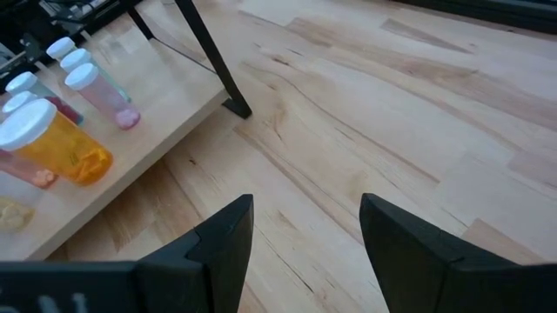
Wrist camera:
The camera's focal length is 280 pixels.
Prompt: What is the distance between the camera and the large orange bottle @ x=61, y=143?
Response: 22.1 centimetres.

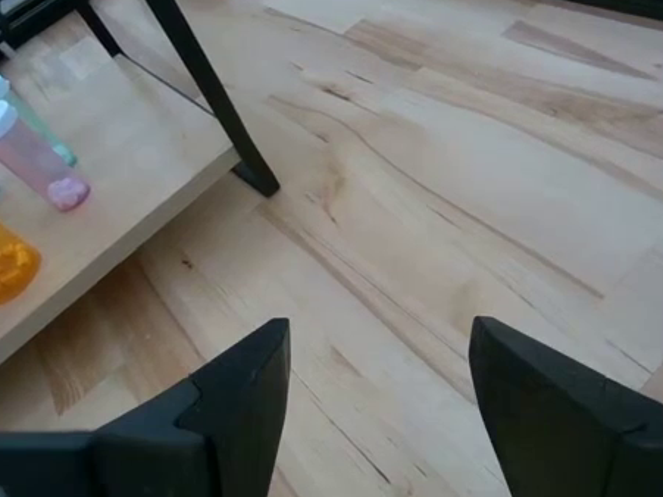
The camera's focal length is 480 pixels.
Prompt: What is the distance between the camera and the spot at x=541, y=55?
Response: 29.6 centimetres.

